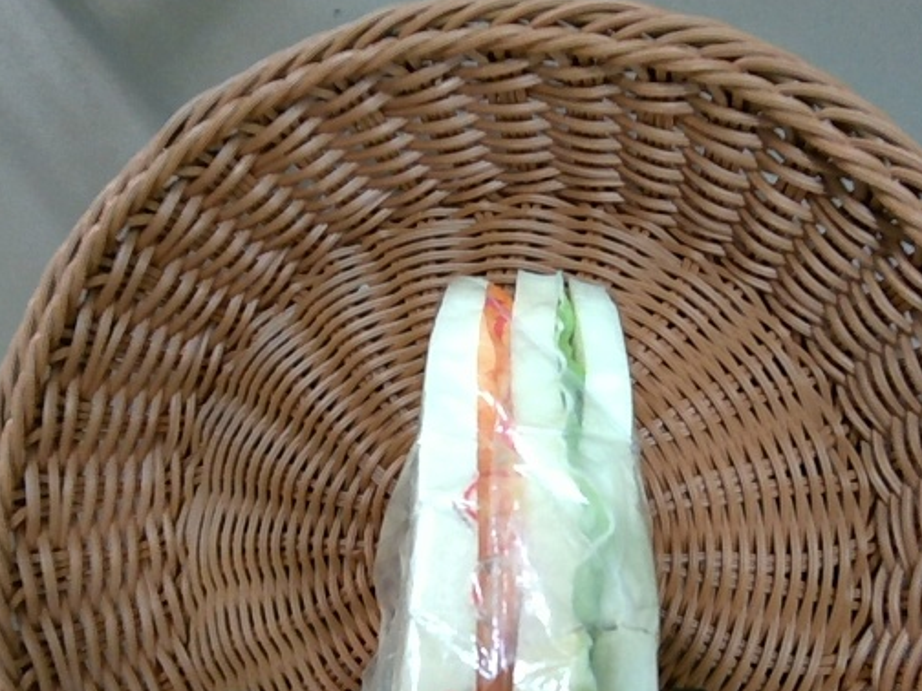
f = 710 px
[request] To put the round reddish-brown wicker basket at (163, 454) dead centre, is aiming the camera a bit more to the right the correct fix?
Options: no | yes
[reply] no
[request] Which half of the picture (left or right) would you mask so that the part of the round reddish-brown wicker basket at (163, 454) disappears?
Options: right | left
[reply] left
